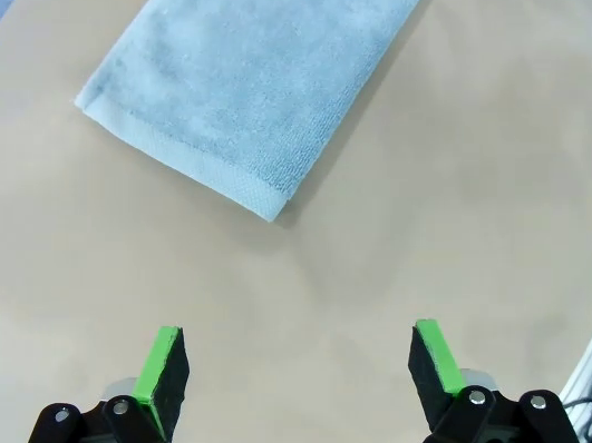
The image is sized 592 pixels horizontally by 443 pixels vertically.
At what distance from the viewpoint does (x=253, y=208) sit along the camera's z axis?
0.267 m

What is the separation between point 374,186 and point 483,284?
0.114 metres

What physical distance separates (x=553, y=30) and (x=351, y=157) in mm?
231

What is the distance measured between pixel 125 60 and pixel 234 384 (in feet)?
0.804

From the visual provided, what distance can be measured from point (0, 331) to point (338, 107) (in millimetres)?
314

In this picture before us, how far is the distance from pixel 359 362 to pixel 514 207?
0.547ft

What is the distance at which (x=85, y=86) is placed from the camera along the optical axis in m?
0.256

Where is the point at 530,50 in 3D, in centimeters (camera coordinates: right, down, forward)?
(19.7, -14.4, 28.0)

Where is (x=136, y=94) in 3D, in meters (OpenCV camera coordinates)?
(-0.112, -0.089, 0.259)

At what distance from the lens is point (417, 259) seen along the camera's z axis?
0.909 ft

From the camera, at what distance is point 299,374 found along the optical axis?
273mm

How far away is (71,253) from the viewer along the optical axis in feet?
0.850

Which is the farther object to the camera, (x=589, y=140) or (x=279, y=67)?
(x=589, y=140)

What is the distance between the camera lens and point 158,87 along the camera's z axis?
260 mm

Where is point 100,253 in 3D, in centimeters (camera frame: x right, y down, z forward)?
(-13.6, 2.2, 26.1)

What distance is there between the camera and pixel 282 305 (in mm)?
271

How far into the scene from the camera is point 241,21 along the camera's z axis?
0.263 metres

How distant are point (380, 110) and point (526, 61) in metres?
0.143

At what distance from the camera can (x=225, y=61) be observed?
0.862 feet

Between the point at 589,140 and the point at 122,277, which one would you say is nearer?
the point at 122,277
